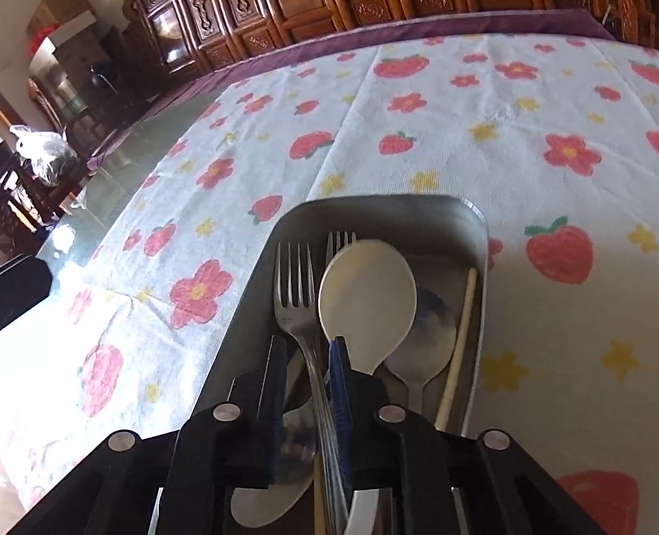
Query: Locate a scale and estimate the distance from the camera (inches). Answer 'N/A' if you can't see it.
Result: N/A
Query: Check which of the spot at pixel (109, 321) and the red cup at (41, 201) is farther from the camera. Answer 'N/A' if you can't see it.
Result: N/A
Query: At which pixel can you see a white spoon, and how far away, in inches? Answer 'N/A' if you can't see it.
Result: (366, 300), 6.3 in
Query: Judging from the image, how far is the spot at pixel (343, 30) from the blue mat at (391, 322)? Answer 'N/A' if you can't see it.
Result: N/A
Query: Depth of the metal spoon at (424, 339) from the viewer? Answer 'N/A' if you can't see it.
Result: 7.1 in
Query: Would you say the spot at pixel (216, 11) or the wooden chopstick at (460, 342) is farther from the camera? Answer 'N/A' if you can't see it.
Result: The spot at pixel (216, 11)
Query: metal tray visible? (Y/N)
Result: Y
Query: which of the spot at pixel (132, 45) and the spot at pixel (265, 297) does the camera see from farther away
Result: The spot at pixel (132, 45)
